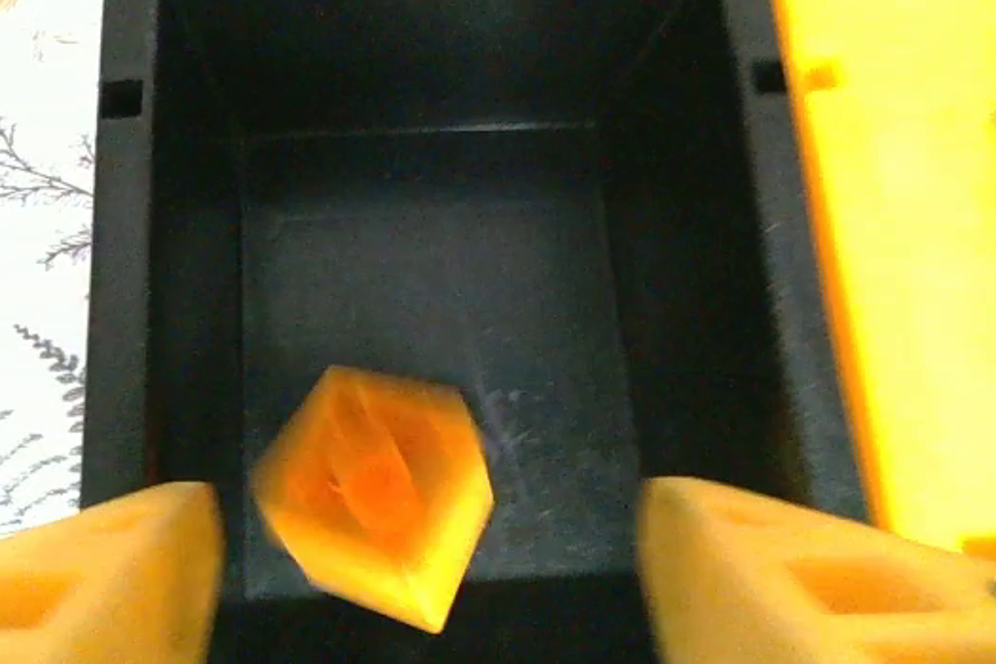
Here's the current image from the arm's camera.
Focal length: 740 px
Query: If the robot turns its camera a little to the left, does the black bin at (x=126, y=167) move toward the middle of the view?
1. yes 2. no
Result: 1
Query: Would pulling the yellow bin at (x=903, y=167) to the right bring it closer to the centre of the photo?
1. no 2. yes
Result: 1
